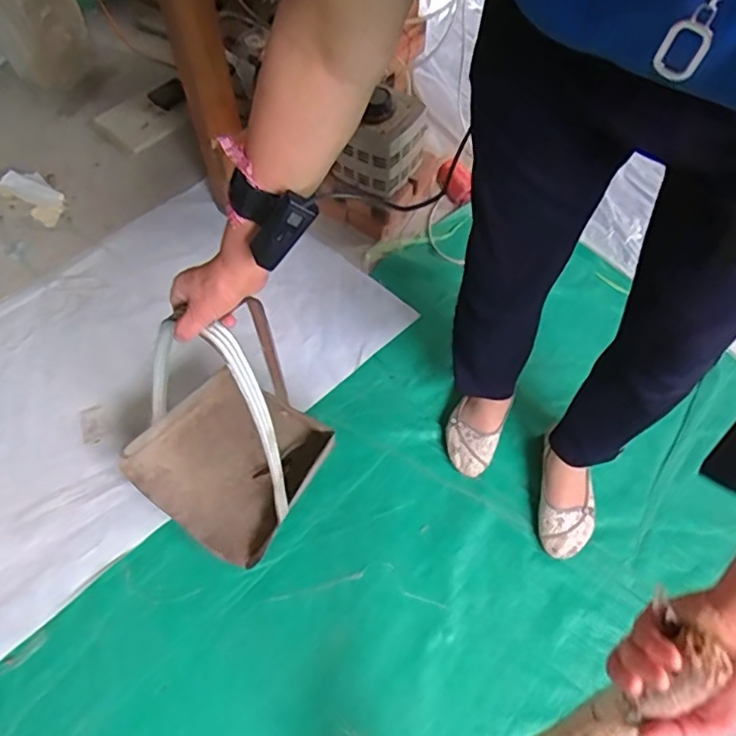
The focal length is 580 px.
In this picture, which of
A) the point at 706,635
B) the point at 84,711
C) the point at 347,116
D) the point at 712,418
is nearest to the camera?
the point at 706,635

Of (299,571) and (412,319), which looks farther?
(412,319)

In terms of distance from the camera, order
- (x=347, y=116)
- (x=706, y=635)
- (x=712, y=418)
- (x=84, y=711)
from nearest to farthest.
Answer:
(x=706, y=635) → (x=347, y=116) → (x=84, y=711) → (x=712, y=418)

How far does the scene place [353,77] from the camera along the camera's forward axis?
0.44 meters

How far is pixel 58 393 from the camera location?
115.4 centimetres

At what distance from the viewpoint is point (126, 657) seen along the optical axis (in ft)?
3.04

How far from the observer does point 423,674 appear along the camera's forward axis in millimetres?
913

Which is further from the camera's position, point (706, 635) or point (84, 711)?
point (84, 711)

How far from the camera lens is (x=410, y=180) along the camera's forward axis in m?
1.31

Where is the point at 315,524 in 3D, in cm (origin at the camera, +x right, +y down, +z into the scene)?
(-9.4, 27.8, 103.6)

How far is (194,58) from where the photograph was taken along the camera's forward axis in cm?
100.5

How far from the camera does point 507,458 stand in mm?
1117

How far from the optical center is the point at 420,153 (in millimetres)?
1316

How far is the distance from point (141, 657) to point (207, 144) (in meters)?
0.95

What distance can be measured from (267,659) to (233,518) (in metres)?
0.23

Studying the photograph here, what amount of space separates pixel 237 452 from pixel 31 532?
383 mm

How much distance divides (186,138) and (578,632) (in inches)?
54.40

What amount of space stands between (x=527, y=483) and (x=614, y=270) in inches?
23.06

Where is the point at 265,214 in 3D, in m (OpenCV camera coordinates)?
(-0.092, -0.138, 0.523)

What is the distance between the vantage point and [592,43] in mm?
316

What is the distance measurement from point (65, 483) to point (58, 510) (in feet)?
0.16

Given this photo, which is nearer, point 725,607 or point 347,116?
point 725,607

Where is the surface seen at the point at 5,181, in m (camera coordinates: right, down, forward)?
(-0.824, -0.425, 1.326)
